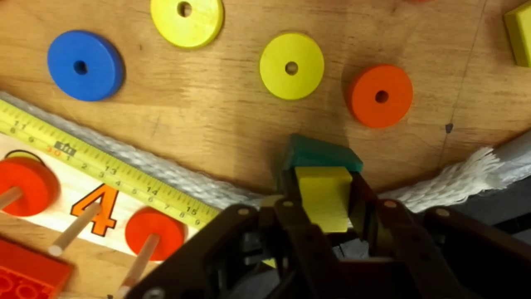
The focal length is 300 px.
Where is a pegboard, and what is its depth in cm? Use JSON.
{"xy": [68, 179], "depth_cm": 18.8}
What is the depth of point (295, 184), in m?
0.150
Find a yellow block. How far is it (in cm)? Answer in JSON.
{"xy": [325, 199], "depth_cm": 15.5}
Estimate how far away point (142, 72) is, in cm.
17.8
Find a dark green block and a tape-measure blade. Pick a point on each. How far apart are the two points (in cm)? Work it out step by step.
Dark green block: pixel (319, 153), depth: about 17.1 cm
Tape-measure blade: pixel (103, 165), depth: about 17.3 cm
Offset in the image plane: about 12.2 cm
Depth offset = 17.3 - 17.1 = 0.2 cm
Straight-line distance = sqrt(offset in the image plane^2 + depth offset^2) = sqrt(12.2^2 + 0.2^2) = 12.2 cm
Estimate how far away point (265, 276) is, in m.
0.215
